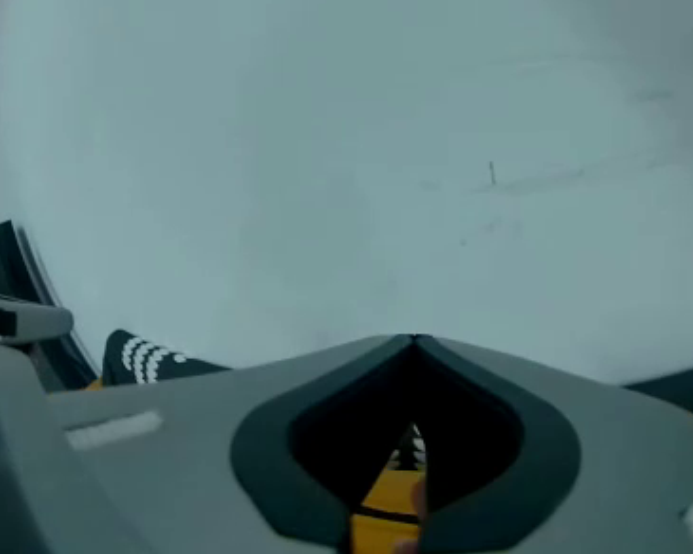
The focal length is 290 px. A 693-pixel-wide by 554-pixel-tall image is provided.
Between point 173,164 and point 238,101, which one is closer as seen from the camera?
point 238,101

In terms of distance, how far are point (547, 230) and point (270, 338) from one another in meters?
0.41

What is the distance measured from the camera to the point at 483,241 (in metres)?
0.26

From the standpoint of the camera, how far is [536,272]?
0.26 meters

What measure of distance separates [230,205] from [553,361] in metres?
0.45

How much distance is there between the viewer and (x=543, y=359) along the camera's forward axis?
0.997 ft

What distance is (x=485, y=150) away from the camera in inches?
8.56

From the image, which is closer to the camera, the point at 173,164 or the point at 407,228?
the point at 407,228

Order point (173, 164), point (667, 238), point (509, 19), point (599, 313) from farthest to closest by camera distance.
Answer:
point (173, 164) → point (599, 313) → point (667, 238) → point (509, 19)

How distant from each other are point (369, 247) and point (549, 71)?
252 mm

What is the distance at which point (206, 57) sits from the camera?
0.913 ft

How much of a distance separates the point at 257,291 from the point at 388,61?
13.46 inches

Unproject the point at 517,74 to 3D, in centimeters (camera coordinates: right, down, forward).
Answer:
(14.0, -16.7, 17.2)

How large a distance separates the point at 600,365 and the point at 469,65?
0.39 metres

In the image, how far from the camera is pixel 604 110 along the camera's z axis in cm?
15.4

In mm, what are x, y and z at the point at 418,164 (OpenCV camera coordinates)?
(66, -105, 248)

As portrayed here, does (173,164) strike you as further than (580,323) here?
Yes

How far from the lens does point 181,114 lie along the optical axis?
1.093 ft

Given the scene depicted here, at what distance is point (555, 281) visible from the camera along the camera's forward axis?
0.828 feet

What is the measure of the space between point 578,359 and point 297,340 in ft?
1.25

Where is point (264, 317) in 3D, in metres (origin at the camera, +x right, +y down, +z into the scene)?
(-0.122, 0.062, 0.447)

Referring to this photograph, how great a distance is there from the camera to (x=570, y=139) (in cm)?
18.0

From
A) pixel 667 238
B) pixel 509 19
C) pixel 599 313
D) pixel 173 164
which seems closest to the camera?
pixel 509 19
